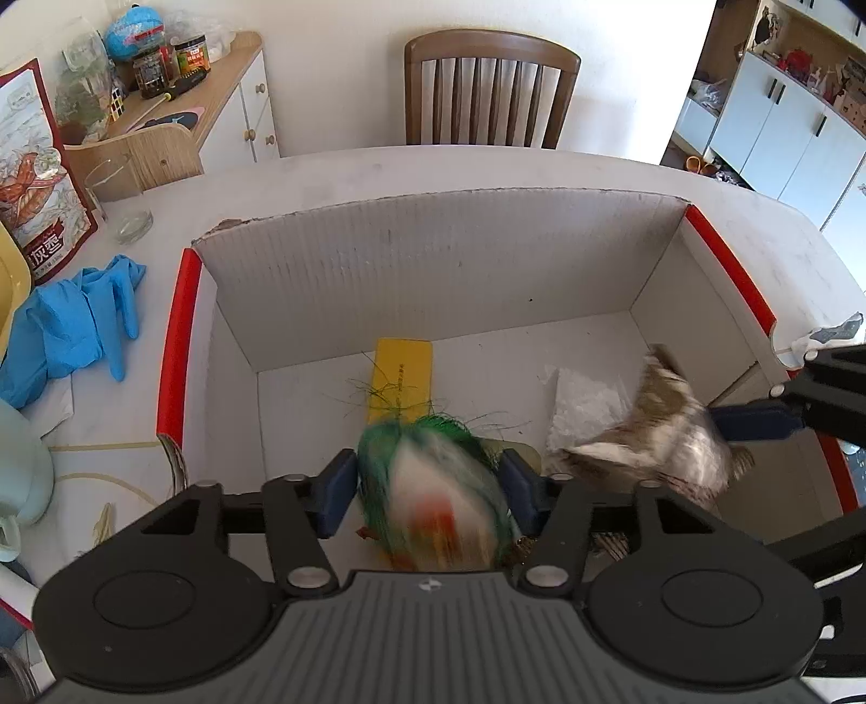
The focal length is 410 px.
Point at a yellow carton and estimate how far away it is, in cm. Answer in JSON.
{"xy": [404, 375], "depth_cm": 21.2}
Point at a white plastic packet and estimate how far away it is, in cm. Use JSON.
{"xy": [585, 402], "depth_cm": 24.5}
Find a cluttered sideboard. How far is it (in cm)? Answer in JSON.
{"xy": [217, 82], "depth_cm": 51.0}
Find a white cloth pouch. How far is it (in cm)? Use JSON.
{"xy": [439, 504], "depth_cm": 12.1}
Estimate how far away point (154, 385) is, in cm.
23.5
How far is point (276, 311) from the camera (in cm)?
20.5
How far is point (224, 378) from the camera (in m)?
0.18
